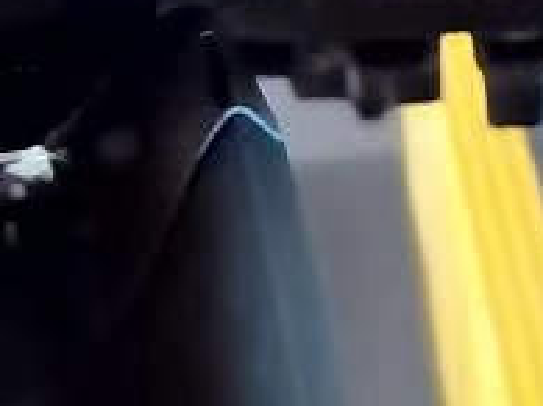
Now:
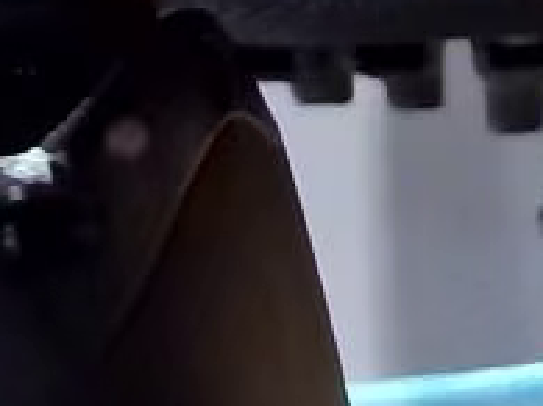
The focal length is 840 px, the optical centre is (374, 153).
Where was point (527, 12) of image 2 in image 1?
on the gripper
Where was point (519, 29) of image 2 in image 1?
on the gripper
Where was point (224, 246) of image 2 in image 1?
on the gripper
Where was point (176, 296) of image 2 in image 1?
on the gripper
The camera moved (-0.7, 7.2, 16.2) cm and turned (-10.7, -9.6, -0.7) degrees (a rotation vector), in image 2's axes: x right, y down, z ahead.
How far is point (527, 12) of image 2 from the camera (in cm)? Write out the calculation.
In image 1: it moves with the camera, so can't triangulate
Depth by eye ≈ 7.6 cm
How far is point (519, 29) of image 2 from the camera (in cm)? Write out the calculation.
In image 1: it moves with the camera, so can't triangulate
Depth by eye ≈ 8.0 cm
